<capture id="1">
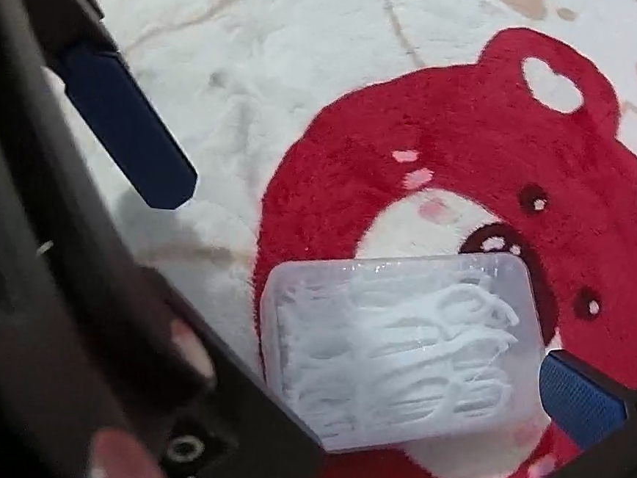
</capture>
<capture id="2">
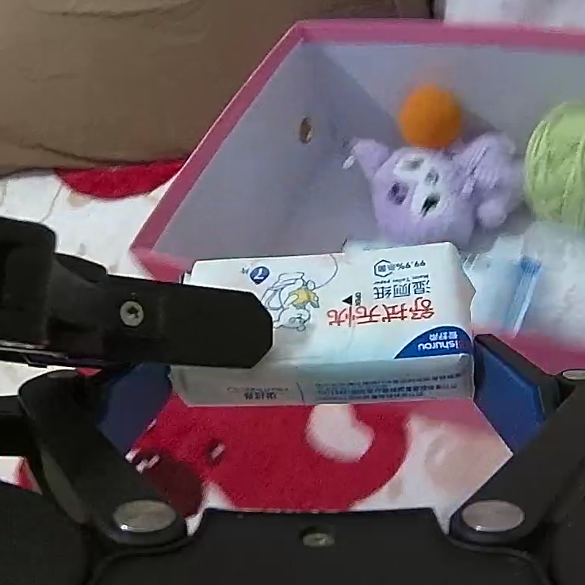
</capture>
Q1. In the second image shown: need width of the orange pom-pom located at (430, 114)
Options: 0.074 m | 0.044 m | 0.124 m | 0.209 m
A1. 0.044 m

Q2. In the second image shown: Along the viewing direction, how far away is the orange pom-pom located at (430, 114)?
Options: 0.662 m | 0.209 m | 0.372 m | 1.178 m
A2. 0.372 m

